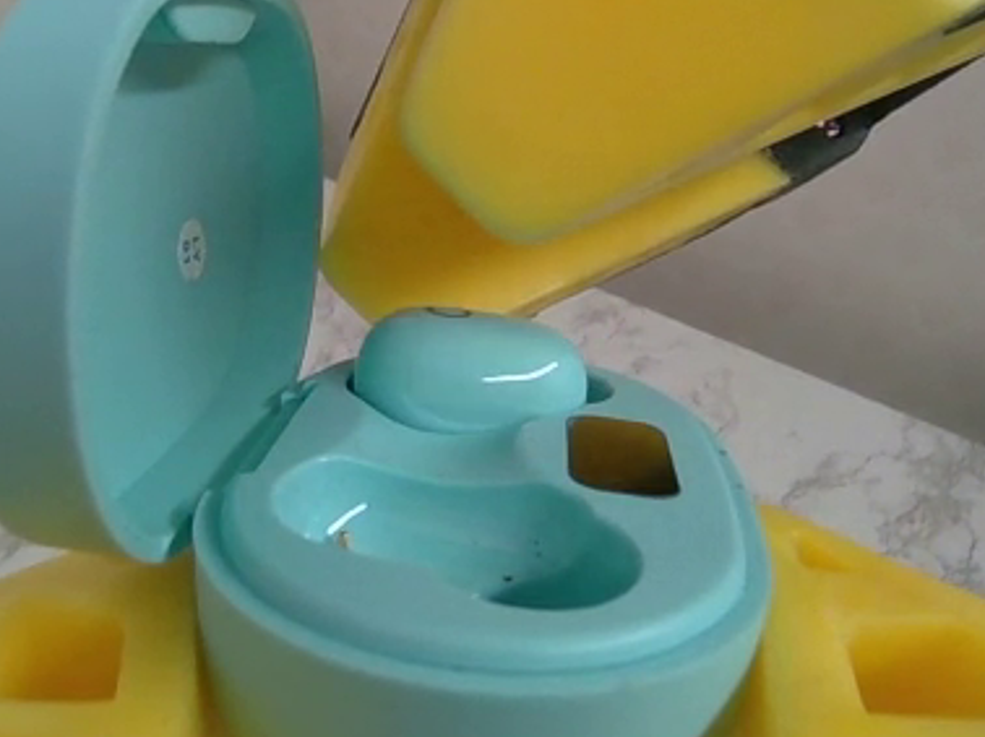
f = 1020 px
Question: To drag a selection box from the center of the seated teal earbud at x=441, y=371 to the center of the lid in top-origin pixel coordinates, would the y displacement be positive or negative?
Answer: Negative.

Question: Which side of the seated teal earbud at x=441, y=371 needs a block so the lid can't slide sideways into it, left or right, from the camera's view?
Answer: Left.

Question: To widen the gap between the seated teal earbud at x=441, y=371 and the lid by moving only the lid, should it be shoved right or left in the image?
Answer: Left.

